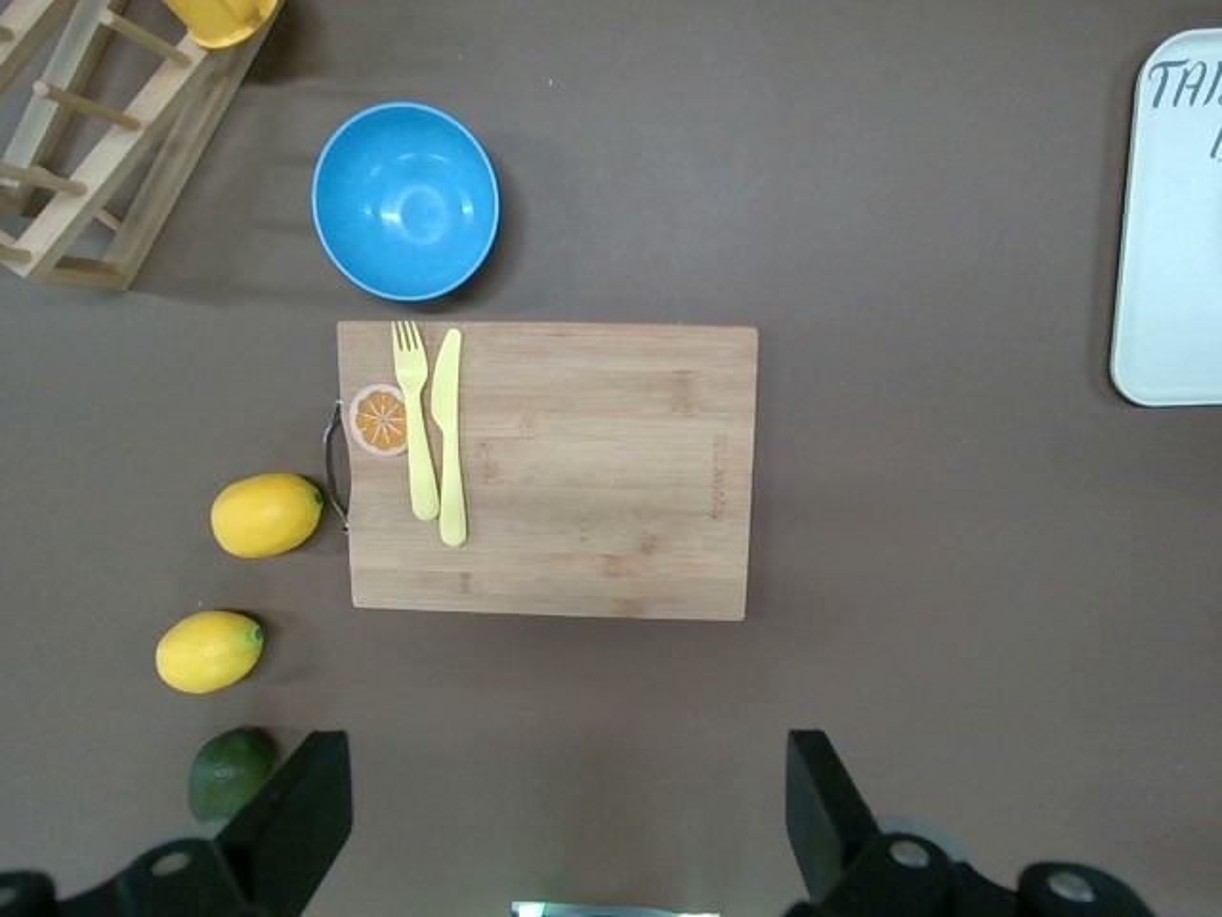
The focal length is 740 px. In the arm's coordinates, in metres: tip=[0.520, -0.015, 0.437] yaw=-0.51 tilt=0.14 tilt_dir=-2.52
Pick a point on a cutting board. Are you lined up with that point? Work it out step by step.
Cutting board: at (608, 434)
Spot straight below the gripper: (636, 428)
Gap right in the image ≈ -0.022 m
Gap up in the image ≈ -0.004 m
Image right, in the arm's axes = (cos(yaw), sin(yaw)) = (cos(-0.51), sin(-0.51)) = (0.873, -0.488)
Image up, in the arm's axes = (-sin(yaw), cos(yaw)) = (0.488, 0.873)
Move = gap right × image right + gap up × image up = -0.022 × (0.873, -0.488) + (-0.004) × (0.488, 0.873) = (-0.021, 0.007) m
Goal = tip + move = (0.520, -0.015) + (-0.021, 0.007) = (0.499, -0.008) m
Length of the move = √((-0.021)² + 0.007²) = 0.022 m
Lined up (within 0.02 m)? 0.022 ≥ 0.02, so no
